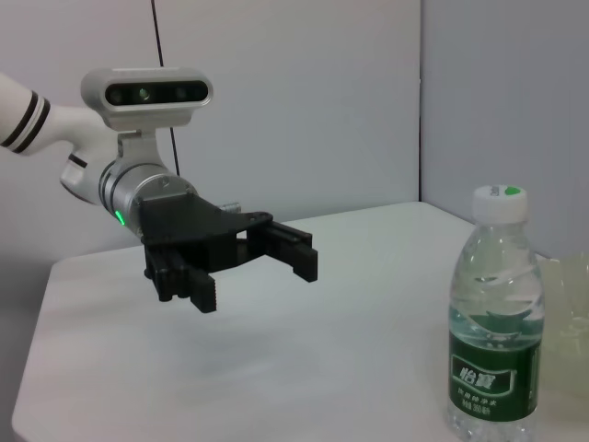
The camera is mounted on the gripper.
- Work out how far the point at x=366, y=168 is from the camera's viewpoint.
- 94.4 centimeters
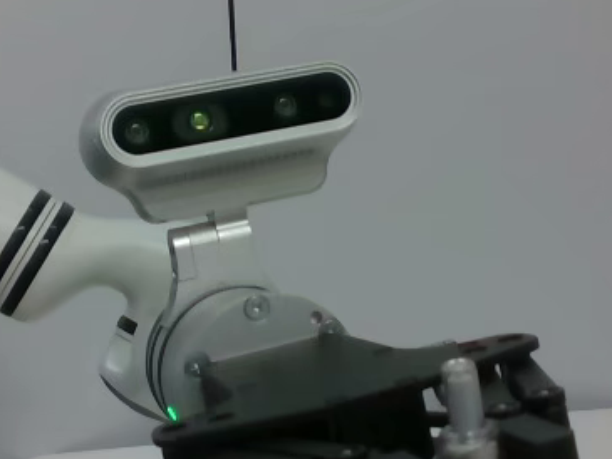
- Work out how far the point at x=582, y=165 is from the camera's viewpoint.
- 84.3 centimeters
